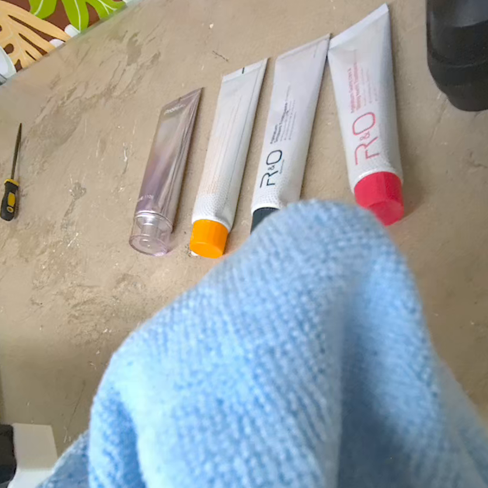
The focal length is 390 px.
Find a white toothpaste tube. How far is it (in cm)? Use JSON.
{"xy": [361, 58], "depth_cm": 27.5}
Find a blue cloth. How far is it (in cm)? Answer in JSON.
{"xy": [286, 450], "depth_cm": 6.5}
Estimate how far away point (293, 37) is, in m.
0.338
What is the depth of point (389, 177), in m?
0.230
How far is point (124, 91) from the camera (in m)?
0.472
